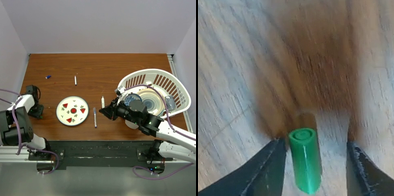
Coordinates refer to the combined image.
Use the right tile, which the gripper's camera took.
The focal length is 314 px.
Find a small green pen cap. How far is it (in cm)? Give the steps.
Pixel: (304, 159)
Opposite edges: (301, 127), (311, 194)
Size in the image = √((311 - 301)² + (194 - 127)²) = 68 px
Actual size ≈ 3.3 cm
Distance = focal length × actual size / size in the image = 314 × 3.3 / 68 = 15.2 cm
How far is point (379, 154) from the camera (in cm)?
15.3
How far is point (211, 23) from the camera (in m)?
0.126
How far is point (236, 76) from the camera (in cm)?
13.6
